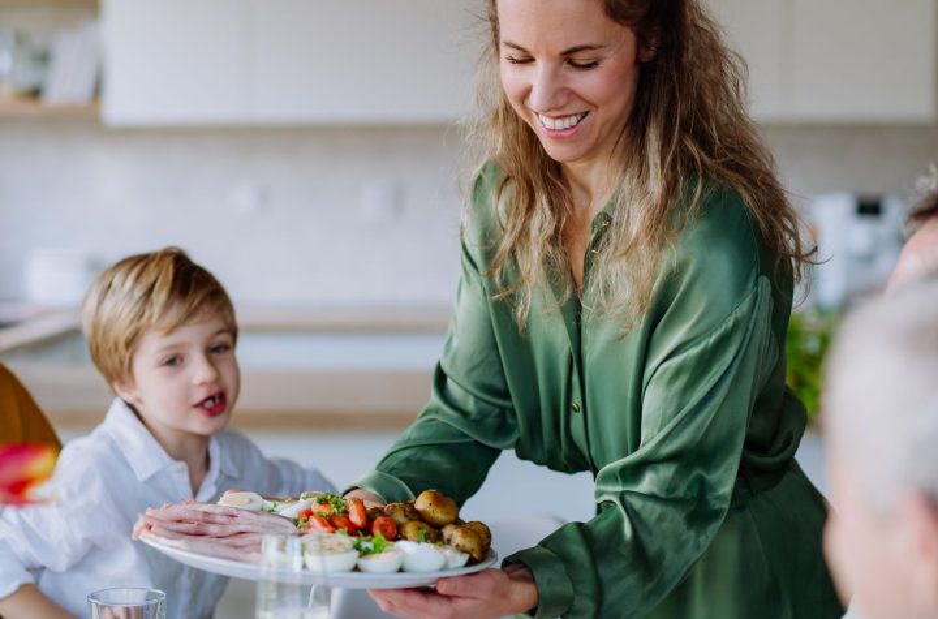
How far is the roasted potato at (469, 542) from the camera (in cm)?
148.7
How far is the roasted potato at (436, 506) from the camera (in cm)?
155.8
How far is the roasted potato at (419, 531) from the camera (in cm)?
149.1
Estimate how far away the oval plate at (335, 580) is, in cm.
137.5
